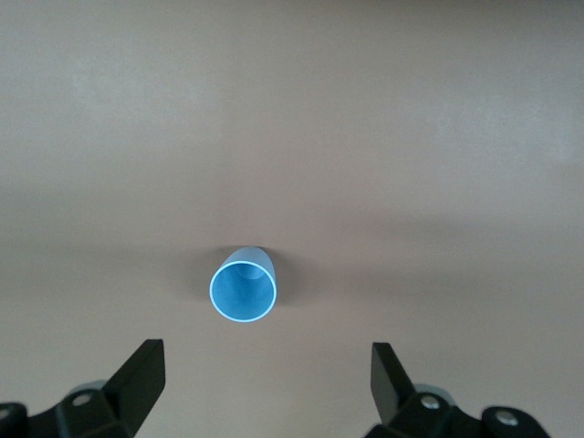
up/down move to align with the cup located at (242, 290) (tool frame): 7.5 cm down
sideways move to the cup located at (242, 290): 5.8 cm left
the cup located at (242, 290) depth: 49.0 cm
